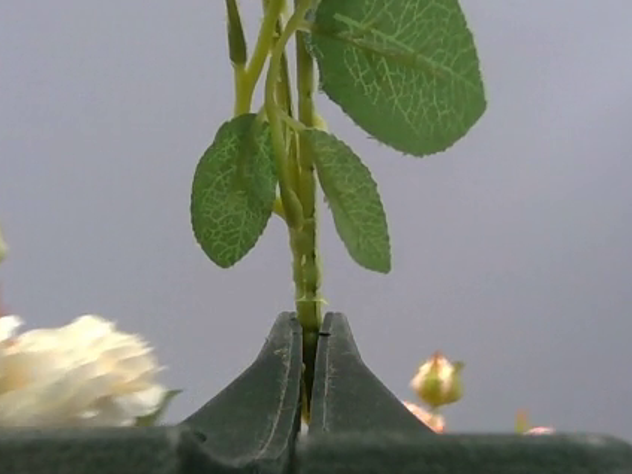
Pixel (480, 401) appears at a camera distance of 68.0 centimeters.
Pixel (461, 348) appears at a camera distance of 68.0 centimeters.
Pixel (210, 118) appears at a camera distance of 67.5 centimeters.
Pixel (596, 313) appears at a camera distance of 67.0 centimeters.
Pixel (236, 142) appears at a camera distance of 11.6 centimeters.
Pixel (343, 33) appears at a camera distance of 11.0 centimeters.
